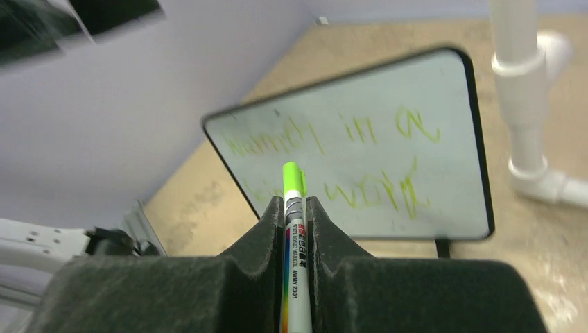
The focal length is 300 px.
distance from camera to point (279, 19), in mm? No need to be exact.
I'd say 856 mm.
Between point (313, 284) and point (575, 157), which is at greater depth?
Point (575, 157) is farther.
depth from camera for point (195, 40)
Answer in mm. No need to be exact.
Looks like 739 mm.
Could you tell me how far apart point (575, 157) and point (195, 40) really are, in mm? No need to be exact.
Around 760 mm, point to point.
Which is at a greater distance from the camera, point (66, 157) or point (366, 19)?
Point (366, 19), by depth.
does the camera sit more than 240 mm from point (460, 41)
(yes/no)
yes
